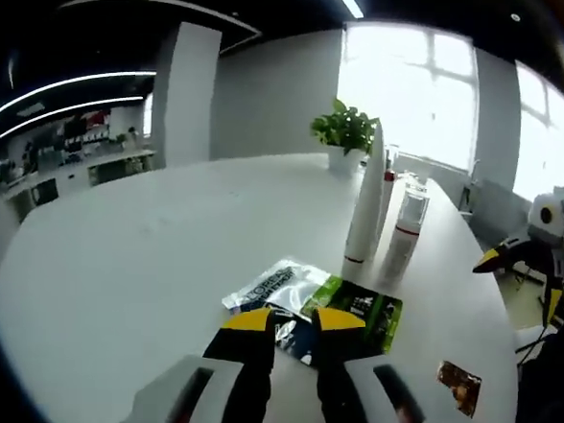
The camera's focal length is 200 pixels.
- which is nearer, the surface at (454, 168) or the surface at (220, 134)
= surface at (454, 168)
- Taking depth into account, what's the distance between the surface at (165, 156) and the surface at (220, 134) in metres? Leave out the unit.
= 1.24
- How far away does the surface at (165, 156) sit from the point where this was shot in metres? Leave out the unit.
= 2.17
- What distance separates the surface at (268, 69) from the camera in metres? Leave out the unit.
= 2.43
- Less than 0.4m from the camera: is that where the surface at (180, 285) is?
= Yes
